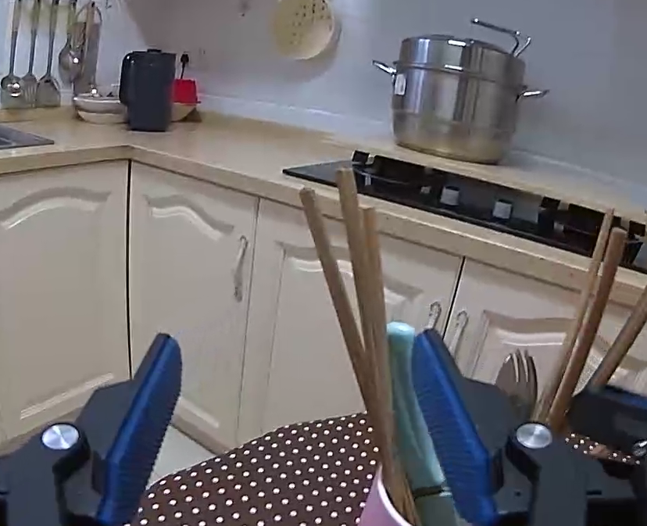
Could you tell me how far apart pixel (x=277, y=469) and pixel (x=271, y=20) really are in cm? 143.6 cm
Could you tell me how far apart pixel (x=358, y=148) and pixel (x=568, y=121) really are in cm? 57.7 cm
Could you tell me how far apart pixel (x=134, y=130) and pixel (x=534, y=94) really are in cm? 103.8 cm
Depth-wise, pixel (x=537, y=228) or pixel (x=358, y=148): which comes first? Pixel (x=537, y=228)
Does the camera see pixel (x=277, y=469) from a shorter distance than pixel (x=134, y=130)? Yes
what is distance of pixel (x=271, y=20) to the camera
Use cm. 141.8 cm
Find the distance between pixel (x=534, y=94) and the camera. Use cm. 88.5 cm
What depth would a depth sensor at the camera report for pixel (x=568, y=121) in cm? 107.2 cm
